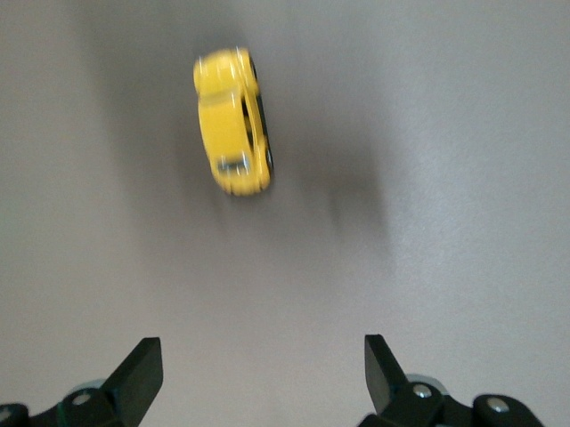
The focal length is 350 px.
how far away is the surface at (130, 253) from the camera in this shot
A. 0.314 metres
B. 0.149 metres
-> A
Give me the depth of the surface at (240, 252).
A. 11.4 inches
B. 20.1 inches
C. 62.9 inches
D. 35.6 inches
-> A
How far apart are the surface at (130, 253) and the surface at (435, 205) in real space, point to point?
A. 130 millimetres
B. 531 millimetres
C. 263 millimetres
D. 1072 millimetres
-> C
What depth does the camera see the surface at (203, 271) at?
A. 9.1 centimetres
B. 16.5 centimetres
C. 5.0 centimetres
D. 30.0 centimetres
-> D
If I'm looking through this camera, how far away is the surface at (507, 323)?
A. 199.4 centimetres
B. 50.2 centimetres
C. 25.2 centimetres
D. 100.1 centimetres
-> C
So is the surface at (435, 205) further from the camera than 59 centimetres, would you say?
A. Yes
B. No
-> B
